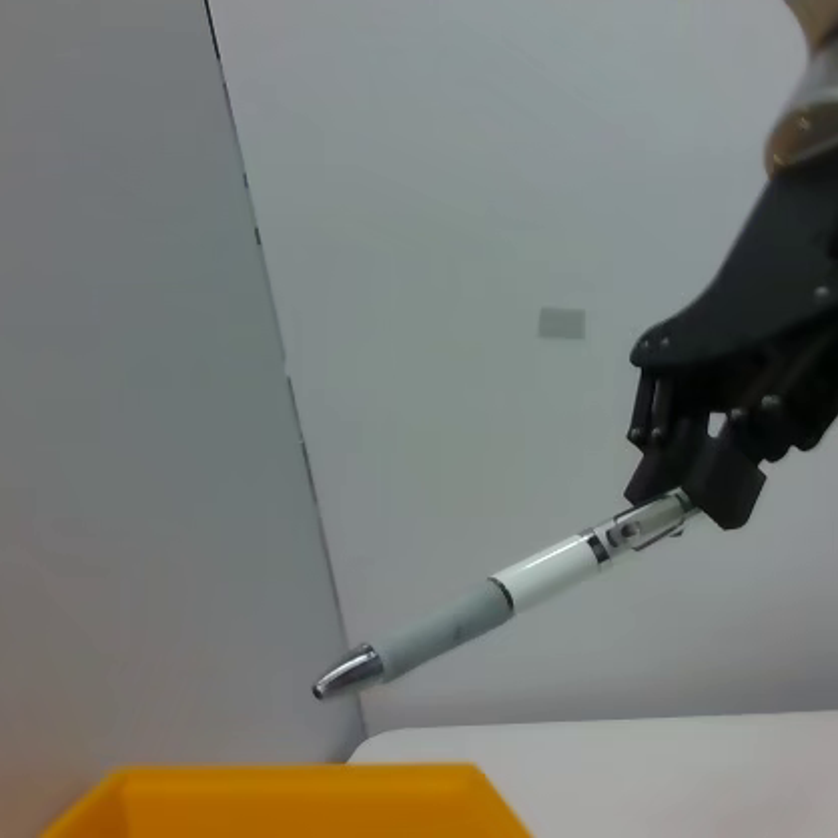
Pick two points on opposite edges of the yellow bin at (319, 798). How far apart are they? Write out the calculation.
Physical size: about 19.3 cm
Opposite edges: (79, 801), (504, 801)
Size in pixels = 504 - 79 = 425 px
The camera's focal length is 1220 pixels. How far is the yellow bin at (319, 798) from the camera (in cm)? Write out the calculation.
Depth = focal length * physical size / size in pixels = 1220 * 19.3 / 425 = 55.4 cm
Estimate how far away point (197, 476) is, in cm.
73.2
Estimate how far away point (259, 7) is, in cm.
84.6
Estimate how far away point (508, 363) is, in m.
0.831
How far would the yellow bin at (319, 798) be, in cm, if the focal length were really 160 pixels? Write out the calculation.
Depth = focal length * physical size / size in pixels = 160 * 19.3 / 425 = 7.3 cm
